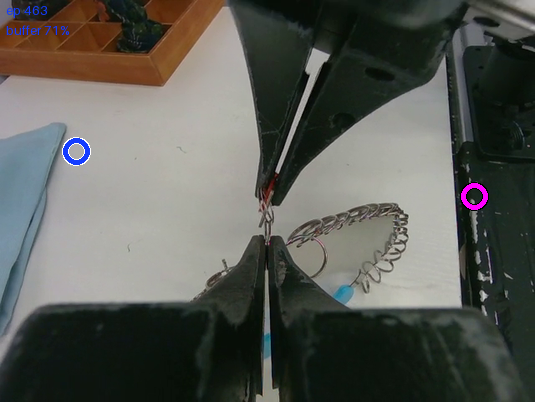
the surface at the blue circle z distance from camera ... 42.1 centimetres.
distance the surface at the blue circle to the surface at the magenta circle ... 46.6 centimetres.
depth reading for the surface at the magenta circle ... 31.1 centimetres.
